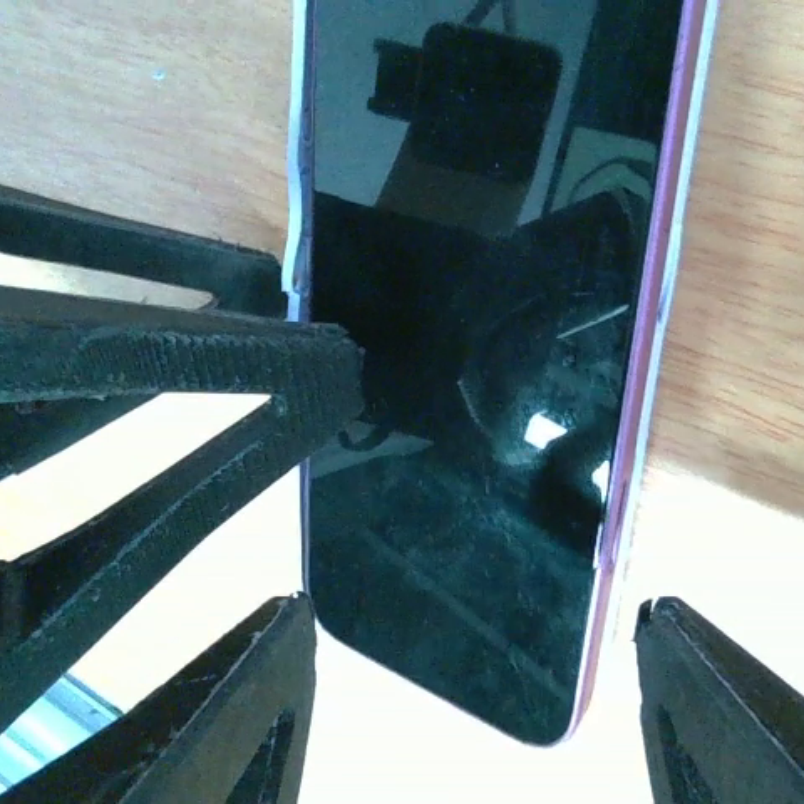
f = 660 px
(1) Find the left/right offset of the phone at (506,141) relative to the tips of the gripper. Measure in centimeters.
Solution: right by 0.5 cm
(2) tell me up or down in the wrist image to point at the phone at (506,141)
Solution: up
(3) Give me the range from the camera to the phone at (506,141). Measure in centimeters.
Solution: roughly 11.2 cm
